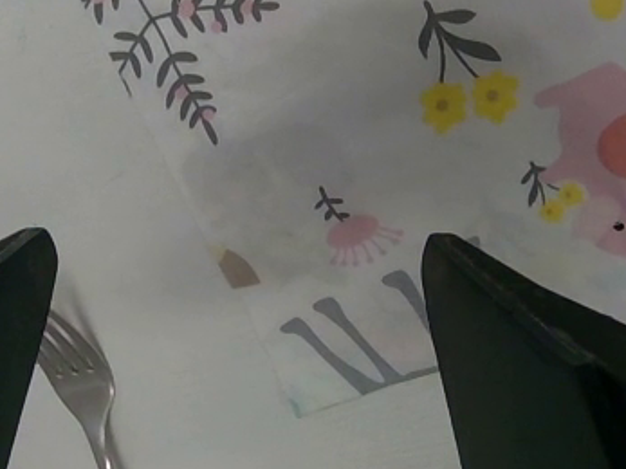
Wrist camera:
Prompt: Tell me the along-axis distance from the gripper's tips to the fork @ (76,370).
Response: Roughly 2.7 centimeters

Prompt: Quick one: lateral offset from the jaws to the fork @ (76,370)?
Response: 6.5 centimeters to the left

